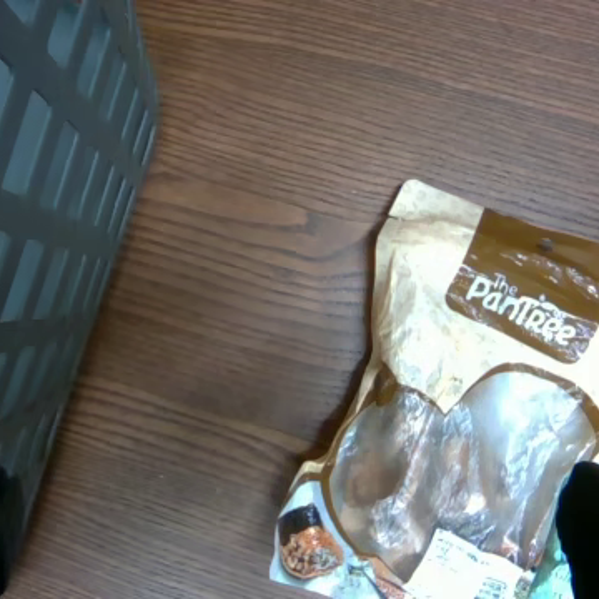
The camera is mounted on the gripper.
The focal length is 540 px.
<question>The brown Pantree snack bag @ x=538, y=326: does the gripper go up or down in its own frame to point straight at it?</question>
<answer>down</answer>
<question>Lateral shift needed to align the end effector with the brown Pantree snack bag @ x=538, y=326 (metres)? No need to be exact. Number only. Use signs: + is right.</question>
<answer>0.13</answer>
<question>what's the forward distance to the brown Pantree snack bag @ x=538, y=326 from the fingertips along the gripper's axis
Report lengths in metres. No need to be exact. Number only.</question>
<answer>0.16</answer>
